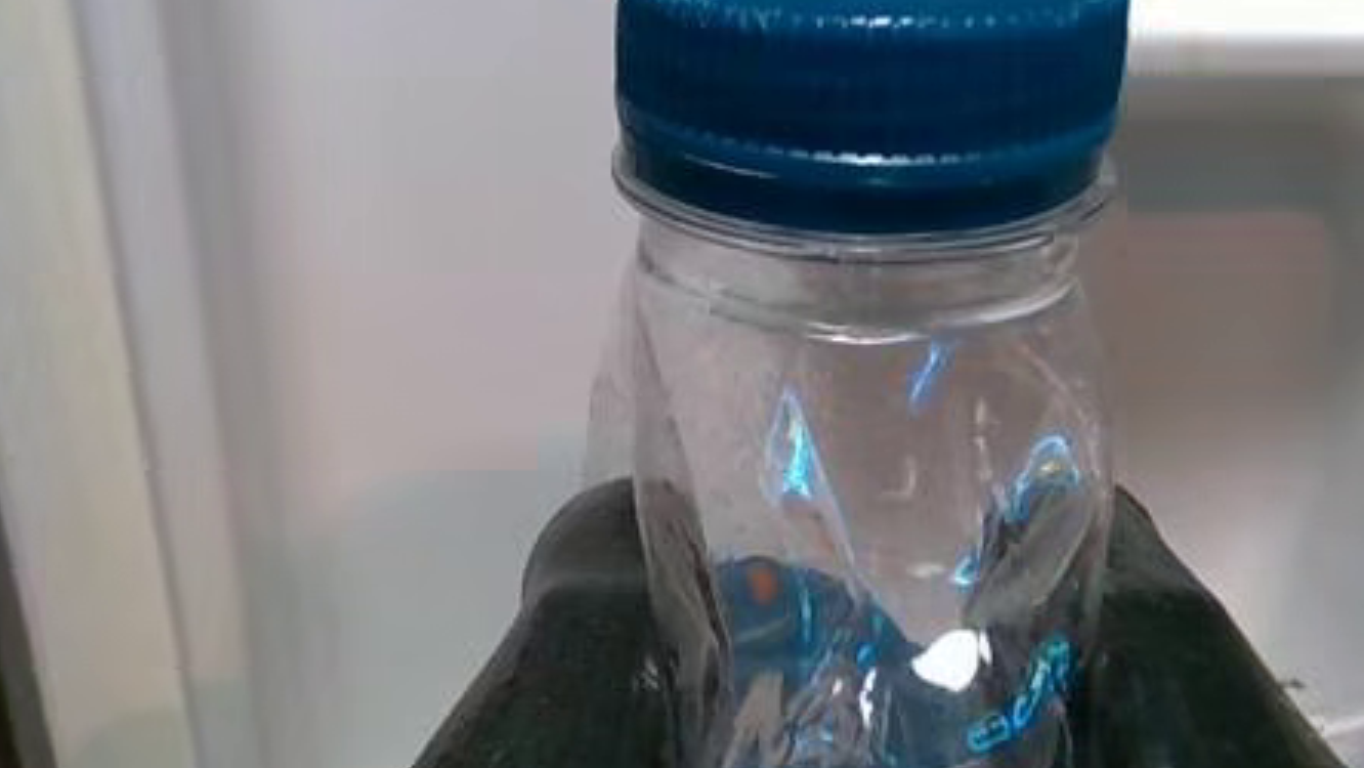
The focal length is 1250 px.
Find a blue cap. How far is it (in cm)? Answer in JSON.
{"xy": [874, 66], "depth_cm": 6.1}
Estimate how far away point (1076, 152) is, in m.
0.066
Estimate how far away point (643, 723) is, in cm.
6.9
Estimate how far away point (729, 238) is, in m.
0.067
